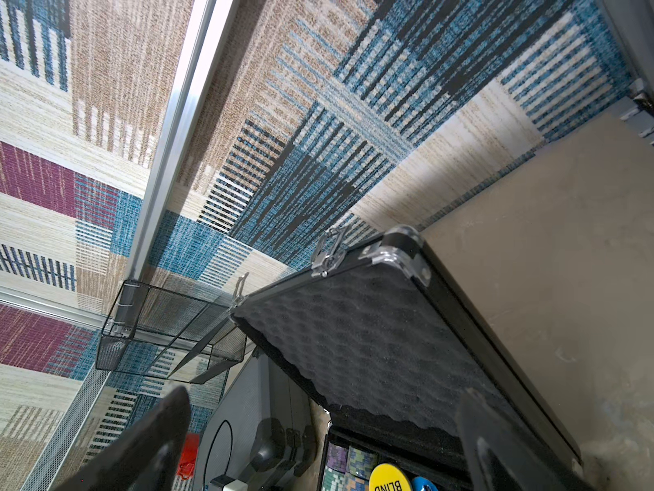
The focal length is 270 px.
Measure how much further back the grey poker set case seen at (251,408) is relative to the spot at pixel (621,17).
0.234 metres

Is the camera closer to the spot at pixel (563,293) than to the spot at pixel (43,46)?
yes

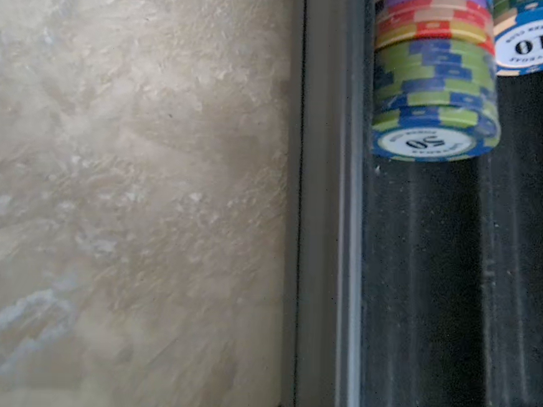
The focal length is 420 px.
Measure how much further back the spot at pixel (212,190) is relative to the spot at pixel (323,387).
0.037 metres

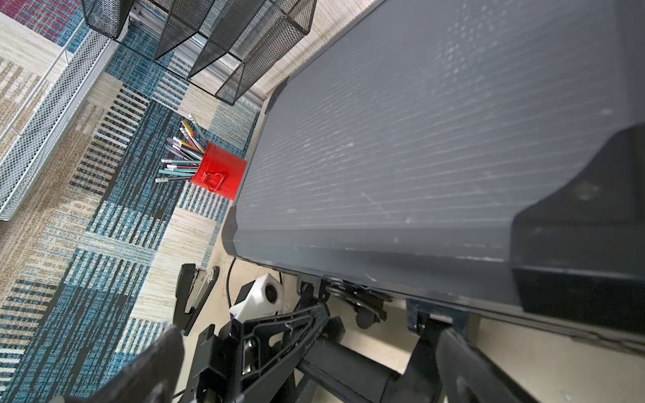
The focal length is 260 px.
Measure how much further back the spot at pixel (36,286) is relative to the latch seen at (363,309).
0.279 metres

